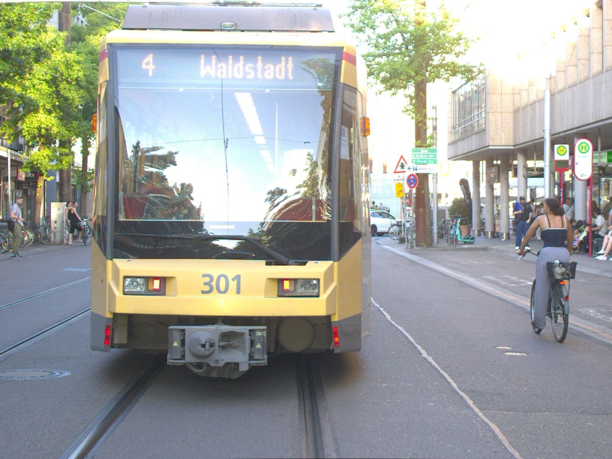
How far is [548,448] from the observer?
8.54m

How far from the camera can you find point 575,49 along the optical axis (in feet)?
144

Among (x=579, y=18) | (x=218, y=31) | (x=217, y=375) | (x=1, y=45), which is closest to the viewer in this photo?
(x=217, y=375)

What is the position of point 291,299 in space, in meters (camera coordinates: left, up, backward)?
(0.11, -0.53, -10.06)

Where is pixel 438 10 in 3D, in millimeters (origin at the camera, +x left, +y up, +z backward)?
(-5233, 8594, -51755)

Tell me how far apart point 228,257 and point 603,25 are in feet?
101

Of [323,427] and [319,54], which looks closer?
[323,427]

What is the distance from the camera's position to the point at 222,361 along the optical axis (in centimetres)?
963

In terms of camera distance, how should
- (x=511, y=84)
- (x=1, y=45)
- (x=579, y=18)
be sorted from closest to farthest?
(x=1, y=45) → (x=579, y=18) → (x=511, y=84)

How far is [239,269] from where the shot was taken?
32.9 ft

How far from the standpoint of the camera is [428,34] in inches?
1931

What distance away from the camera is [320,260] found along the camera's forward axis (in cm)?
1020

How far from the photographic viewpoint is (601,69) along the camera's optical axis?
133ft

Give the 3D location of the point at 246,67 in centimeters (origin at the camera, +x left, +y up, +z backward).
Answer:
(49, 132, -1072)

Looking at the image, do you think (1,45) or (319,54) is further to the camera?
(1,45)

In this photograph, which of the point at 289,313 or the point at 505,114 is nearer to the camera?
the point at 289,313

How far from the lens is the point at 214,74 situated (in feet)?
35.1

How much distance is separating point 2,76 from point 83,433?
30852 mm

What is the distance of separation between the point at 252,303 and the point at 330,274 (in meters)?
0.66

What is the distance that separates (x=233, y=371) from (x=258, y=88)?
7.88ft

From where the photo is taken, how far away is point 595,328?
59.1 ft

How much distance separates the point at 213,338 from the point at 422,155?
4043cm

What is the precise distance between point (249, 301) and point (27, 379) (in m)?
2.79
